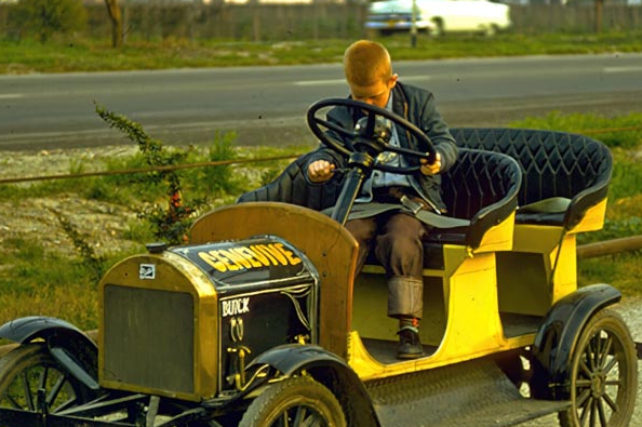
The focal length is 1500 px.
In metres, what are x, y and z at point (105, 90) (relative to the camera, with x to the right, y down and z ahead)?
(-3.30, -1.89, 22.98)

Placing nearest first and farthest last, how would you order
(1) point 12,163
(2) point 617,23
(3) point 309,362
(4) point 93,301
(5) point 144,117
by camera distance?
(3) point 309,362
(4) point 93,301
(1) point 12,163
(5) point 144,117
(2) point 617,23

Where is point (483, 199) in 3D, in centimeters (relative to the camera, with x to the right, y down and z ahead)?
(75, -7, 697)

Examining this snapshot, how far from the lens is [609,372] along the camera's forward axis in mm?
7215

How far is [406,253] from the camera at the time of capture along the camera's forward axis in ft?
19.7

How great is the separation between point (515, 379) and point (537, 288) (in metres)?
0.47

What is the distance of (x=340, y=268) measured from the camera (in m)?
5.74

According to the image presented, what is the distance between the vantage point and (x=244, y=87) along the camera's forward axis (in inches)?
963

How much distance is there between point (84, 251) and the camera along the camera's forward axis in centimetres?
965

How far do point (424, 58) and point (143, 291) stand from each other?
94.5ft

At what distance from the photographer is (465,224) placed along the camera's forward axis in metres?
6.28

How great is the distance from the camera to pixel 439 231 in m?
6.28

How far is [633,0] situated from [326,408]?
5622cm

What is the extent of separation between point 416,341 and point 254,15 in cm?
3661

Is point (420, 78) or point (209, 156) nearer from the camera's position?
point (209, 156)

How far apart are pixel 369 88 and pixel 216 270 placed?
132 cm

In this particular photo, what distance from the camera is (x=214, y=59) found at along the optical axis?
31.4 meters

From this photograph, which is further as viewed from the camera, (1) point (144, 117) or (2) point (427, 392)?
(1) point (144, 117)

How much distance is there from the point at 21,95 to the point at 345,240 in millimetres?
16563

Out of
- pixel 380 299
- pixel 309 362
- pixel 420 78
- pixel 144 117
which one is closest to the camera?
pixel 309 362

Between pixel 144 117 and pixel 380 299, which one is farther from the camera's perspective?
pixel 144 117

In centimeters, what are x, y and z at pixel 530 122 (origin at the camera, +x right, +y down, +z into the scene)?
(269, -117, 1929)

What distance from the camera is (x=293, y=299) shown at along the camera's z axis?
566 centimetres
